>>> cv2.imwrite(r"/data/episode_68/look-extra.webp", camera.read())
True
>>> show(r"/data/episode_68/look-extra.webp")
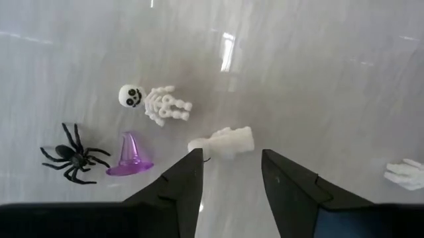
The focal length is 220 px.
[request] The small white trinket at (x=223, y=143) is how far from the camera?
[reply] Close to 114 mm.
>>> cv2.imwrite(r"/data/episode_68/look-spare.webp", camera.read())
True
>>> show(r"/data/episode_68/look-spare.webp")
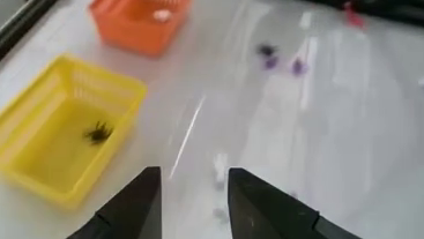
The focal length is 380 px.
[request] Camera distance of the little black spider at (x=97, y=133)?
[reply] Roughly 403 mm from the viewpoint.
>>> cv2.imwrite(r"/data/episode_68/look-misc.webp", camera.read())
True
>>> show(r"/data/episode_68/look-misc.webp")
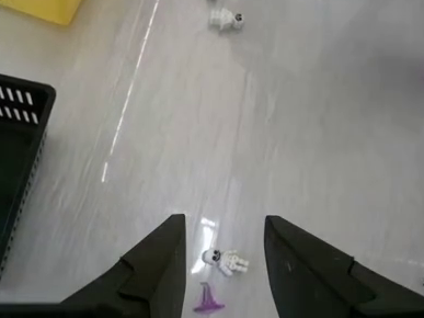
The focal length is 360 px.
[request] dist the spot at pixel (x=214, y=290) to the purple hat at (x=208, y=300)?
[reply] It's about 8 mm.
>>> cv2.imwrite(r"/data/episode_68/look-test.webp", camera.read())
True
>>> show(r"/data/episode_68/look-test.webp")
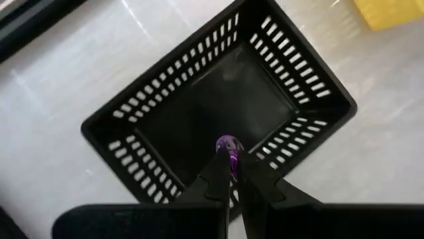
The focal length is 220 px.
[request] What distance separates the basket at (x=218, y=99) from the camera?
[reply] Its depth is about 193 mm.
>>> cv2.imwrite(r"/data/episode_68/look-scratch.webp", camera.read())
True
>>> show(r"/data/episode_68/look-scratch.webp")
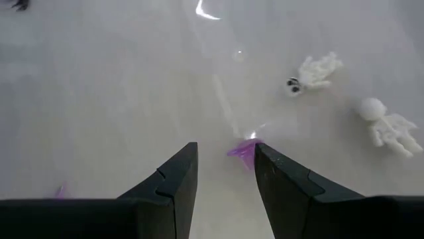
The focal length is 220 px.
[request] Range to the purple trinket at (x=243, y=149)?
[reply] About 146 mm from the camera.
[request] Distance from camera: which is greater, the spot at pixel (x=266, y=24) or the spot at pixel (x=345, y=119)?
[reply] That's the spot at pixel (x=266, y=24).
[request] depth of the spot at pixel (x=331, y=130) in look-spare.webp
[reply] Roughly 467 mm.
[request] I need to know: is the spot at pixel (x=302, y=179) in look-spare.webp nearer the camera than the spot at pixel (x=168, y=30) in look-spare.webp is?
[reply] yes
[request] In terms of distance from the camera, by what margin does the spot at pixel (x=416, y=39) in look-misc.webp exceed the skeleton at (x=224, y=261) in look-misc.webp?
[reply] 144 mm behind.
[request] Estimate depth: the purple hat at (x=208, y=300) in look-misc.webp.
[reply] Roughly 272 mm from the viewpoint.
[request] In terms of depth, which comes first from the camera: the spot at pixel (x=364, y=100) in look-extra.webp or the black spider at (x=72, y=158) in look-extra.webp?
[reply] The black spider at (x=72, y=158) in look-extra.webp is closest.
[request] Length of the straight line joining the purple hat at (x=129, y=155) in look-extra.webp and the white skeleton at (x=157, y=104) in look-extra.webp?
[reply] ~33 mm
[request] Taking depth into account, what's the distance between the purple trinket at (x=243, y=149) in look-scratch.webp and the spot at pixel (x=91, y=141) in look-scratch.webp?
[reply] Approximately 140 mm.
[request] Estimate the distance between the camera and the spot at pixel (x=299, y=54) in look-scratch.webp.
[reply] 138 mm or so.
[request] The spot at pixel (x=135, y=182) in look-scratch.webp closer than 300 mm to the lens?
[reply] yes
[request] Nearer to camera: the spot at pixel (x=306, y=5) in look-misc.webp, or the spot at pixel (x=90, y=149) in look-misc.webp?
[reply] The spot at pixel (x=90, y=149) in look-misc.webp is nearer the lens.
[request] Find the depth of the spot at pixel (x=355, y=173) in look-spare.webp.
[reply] Close to 431 mm.
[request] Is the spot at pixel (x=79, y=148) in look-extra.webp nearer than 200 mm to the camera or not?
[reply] yes
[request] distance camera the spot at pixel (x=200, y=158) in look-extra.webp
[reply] The spot at pixel (x=200, y=158) in look-extra.webp sits about 93 mm away.
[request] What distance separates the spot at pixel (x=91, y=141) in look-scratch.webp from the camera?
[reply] 197 mm from the camera.
